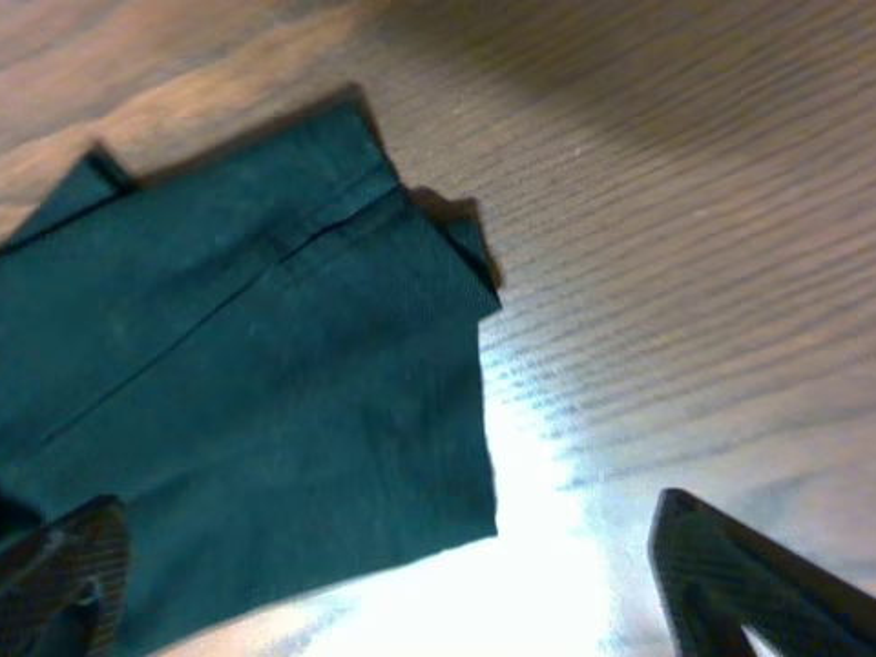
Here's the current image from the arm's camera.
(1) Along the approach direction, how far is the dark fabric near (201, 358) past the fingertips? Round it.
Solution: approximately 5 in
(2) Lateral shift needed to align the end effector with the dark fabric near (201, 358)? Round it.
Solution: left 3 in
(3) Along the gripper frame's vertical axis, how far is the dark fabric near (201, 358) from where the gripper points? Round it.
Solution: down 1 in
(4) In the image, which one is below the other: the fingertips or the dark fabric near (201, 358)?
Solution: the fingertips
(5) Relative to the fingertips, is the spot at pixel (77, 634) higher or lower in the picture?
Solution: lower
